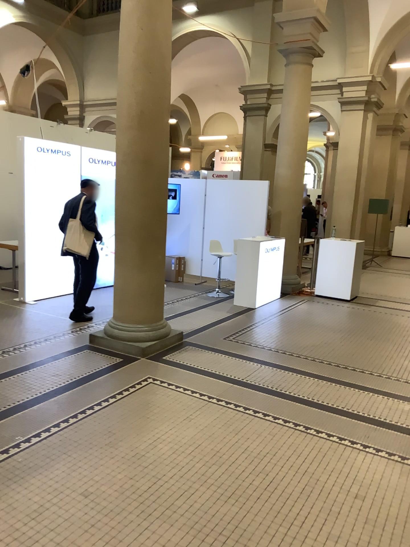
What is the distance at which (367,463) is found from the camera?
283 centimetres

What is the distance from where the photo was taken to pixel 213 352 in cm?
469

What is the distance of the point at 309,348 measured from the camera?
4.97m

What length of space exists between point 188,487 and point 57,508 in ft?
2.24

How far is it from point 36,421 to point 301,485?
70.6 inches

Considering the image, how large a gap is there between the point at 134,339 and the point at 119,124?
6.83ft

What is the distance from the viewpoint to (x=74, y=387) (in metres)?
3.70

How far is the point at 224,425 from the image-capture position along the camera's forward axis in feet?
10.5

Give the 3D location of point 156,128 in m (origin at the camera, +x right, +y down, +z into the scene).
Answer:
(-0.48, -1.38, 4.39)

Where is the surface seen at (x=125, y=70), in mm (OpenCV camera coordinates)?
(-733, -1845, 4180)

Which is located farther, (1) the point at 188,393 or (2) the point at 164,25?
(2) the point at 164,25

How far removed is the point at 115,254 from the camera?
4535 mm

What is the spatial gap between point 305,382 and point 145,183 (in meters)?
2.39

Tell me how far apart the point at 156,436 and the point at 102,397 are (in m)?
0.71

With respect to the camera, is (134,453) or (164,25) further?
(164,25)

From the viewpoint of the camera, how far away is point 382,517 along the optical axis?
7.73 feet

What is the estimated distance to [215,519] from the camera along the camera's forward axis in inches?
89.5

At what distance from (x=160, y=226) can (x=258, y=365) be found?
167cm

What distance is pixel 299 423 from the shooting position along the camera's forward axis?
3.30 meters

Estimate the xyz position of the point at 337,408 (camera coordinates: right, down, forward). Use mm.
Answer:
(1032, 1068, 3576)

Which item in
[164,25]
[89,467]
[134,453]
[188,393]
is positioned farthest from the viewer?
[164,25]

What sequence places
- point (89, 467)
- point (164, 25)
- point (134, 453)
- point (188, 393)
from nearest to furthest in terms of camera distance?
point (89, 467) < point (134, 453) < point (188, 393) < point (164, 25)
